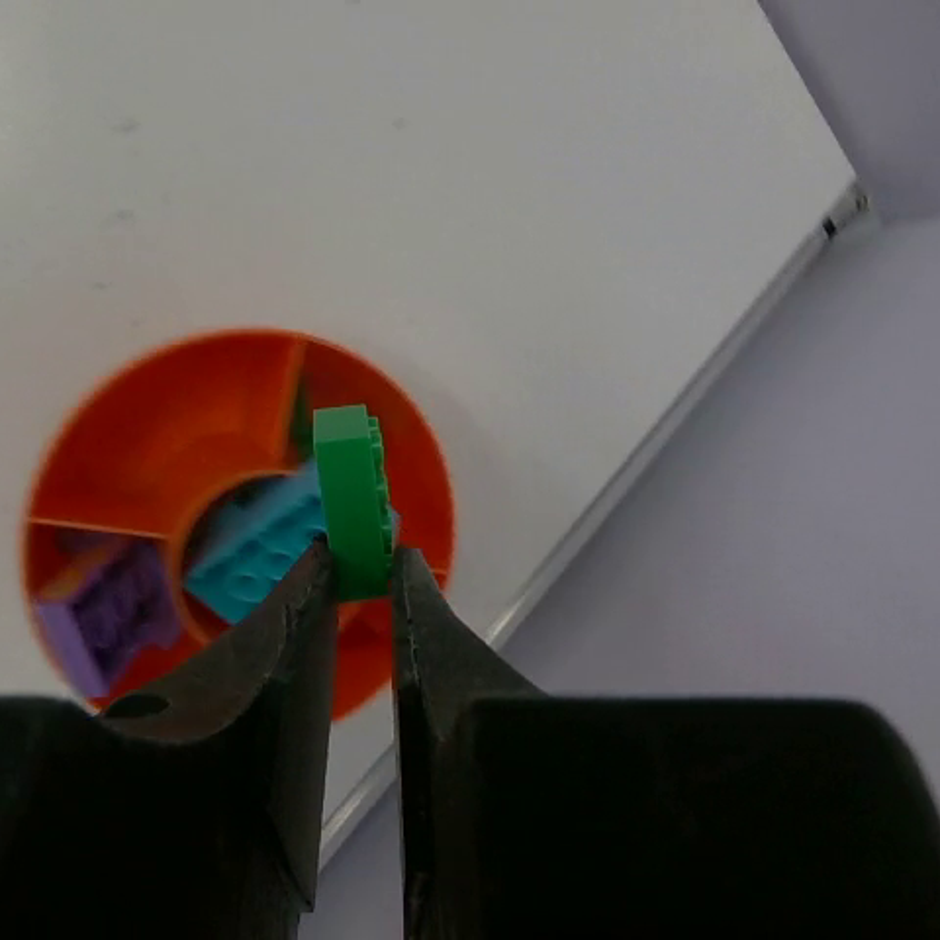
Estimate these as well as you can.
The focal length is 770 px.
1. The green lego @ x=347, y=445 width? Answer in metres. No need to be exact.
approx. 0.01 metres
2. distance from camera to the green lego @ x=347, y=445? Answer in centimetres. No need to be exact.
approx. 13 centimetres
